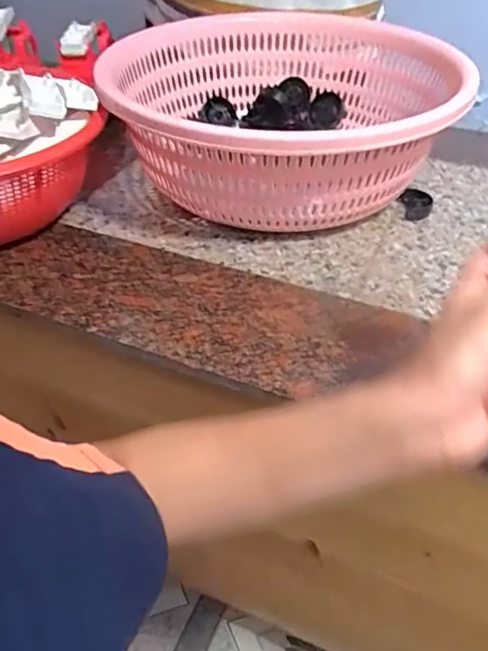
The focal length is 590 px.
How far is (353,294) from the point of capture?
21.42 inches

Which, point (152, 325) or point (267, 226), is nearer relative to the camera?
point (152, 325)

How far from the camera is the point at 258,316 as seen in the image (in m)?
0.51

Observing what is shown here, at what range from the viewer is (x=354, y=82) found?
30.86 inches

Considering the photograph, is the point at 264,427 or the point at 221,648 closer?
the point at 264,427

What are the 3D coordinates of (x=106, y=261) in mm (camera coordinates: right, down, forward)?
(-136, -63, 578)

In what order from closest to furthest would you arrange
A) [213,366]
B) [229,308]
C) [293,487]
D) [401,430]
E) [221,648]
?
[401,430]
[293,487]
[213,366]
[229,308]
[221,648]

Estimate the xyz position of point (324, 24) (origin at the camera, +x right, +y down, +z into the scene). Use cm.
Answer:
(10.5, -39.1, 76.8)

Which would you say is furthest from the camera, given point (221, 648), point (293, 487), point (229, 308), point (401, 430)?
point (221, 648)

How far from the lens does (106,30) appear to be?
0.84m

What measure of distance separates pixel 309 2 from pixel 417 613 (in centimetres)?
80.4

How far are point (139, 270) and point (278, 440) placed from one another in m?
0.29

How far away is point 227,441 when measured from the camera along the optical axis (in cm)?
33.5

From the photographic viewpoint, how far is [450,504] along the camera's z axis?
0.55m

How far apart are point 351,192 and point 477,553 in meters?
0.37

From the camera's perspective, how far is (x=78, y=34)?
81.0 cm

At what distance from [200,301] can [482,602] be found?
43.9cm

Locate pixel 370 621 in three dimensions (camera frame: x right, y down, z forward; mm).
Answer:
(157, 368, 728)

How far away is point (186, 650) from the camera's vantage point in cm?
88.2

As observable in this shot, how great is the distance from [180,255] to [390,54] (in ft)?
1.28

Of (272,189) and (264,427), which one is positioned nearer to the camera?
(264,427)

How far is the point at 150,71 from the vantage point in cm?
70.9

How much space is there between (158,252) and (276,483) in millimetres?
327
